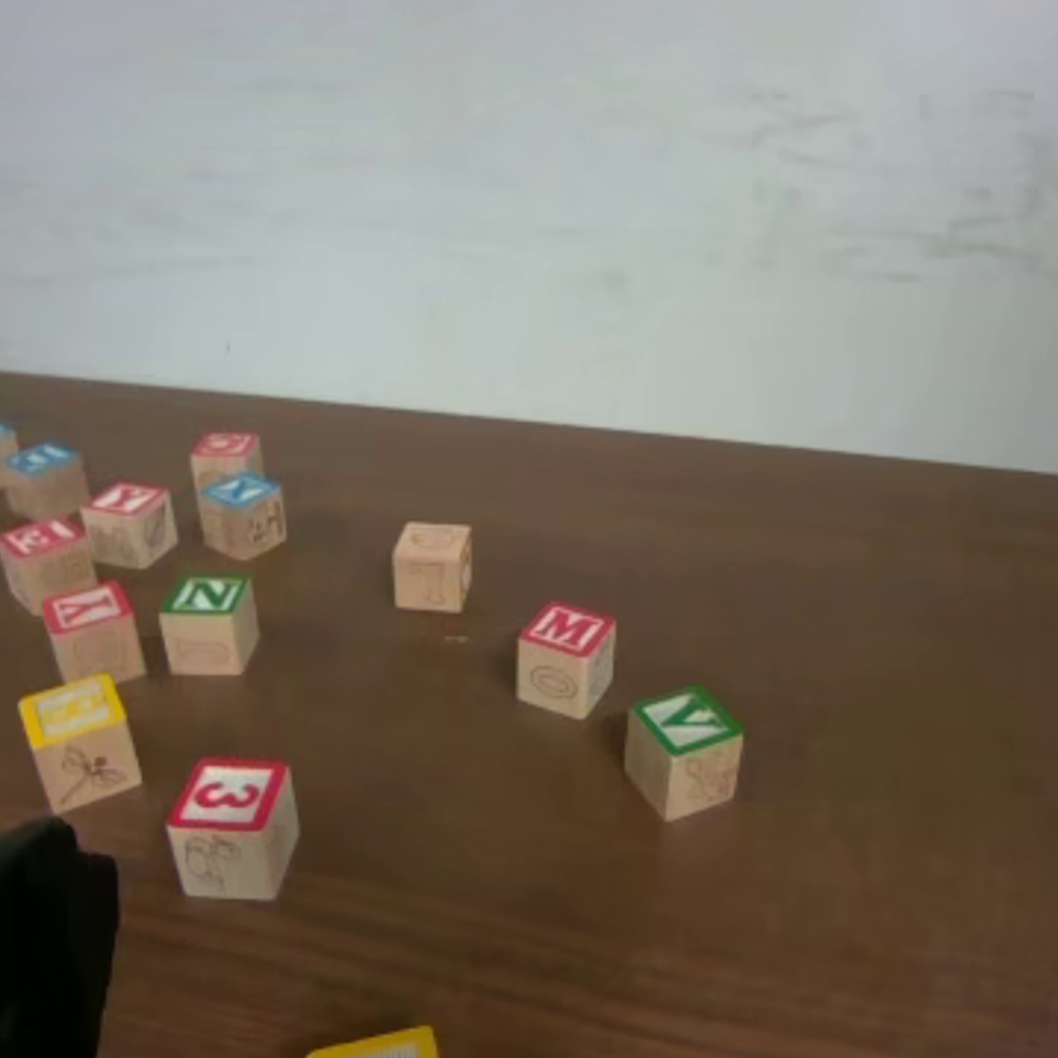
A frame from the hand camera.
Can you confirm whether the block at (231, 814) is wider than 0.054 m?
A: Yes
B: No
Answer: B: No
Should the cube at (81, 747) go left or right if it is to be horizontally centred in this photo?
A: left
B: right
Answer: B: right
camera frame: the location of the cube at (81, 747) relative to the block at (231, 814), as left/right, up/down, forward/back distances?
A: 0.062 m to the right, 0.013 m up, 0.032 m forward
B: 0.062 m to the left, 0.013 m up, 0.032 m forward
Answer: B: 0.062 m to the left, 0.013 m up, 0.032 m forward
